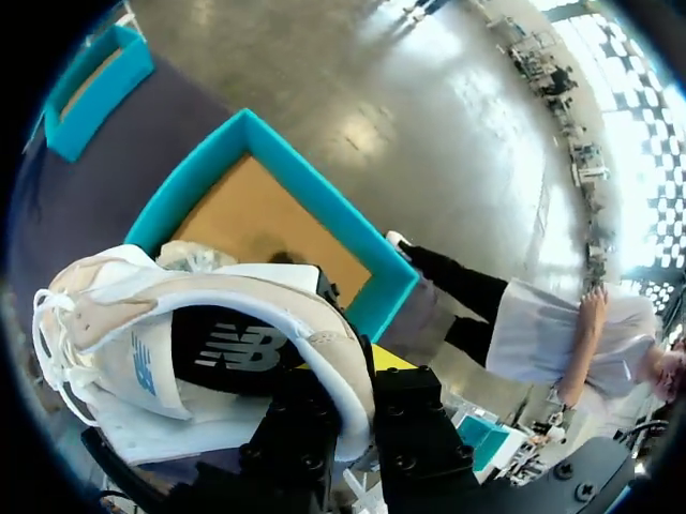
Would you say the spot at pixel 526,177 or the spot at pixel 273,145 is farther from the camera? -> the spot at pixel 526,177
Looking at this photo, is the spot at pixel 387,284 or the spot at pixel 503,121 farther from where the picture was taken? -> the spot at pixel 503,121
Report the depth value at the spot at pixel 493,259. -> about 1.96 m
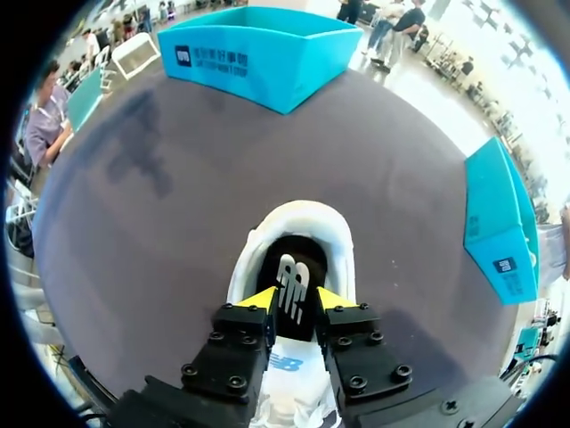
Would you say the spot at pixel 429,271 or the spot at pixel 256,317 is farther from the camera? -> the spot at pixel 429,271
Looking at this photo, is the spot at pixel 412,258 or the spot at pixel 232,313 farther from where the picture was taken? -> the spot at pixel 412,258
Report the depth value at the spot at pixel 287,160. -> about 0.24 m
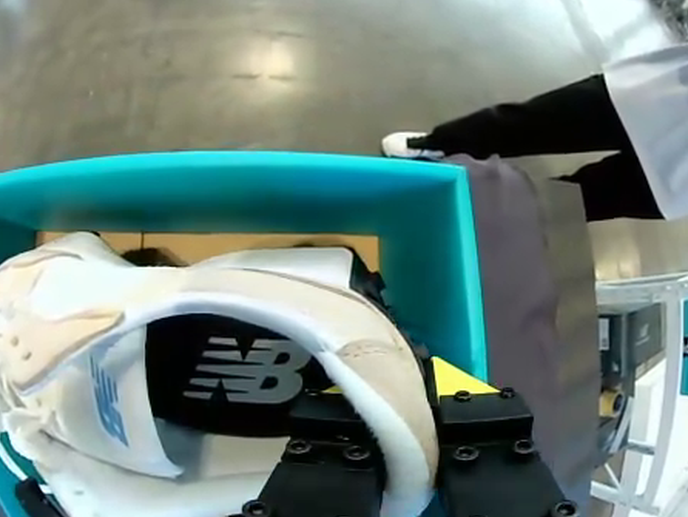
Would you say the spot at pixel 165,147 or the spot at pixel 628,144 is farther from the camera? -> the spot at pixel 165,147
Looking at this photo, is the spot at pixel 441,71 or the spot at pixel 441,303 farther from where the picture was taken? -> the spot at pixel 441,71
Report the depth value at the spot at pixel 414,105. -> about 1.22 m
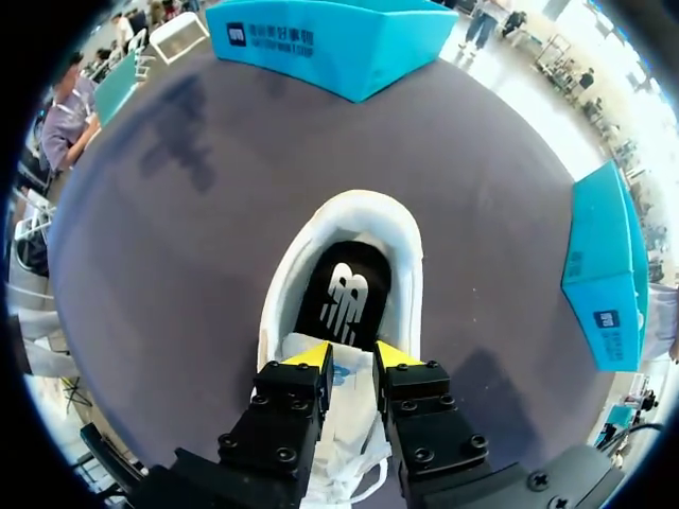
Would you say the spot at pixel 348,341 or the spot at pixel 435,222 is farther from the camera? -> the spot at pixel 435,222
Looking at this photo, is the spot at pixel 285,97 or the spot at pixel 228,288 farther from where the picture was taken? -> the spot at pixel 285,97
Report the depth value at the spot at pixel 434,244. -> about 0.22 m
